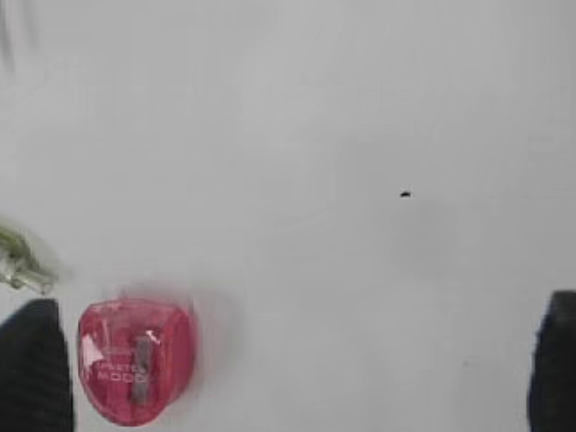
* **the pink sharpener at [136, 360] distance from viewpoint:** 29.9 centimetres
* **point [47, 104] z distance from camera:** 31.1 centimetres
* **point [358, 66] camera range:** 27.5 centimetres
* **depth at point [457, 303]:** 27.9 centimetres
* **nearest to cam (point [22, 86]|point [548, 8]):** Point [548, 8]
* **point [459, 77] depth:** 26.6 centimetres
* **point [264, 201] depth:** 29.3 centimetres
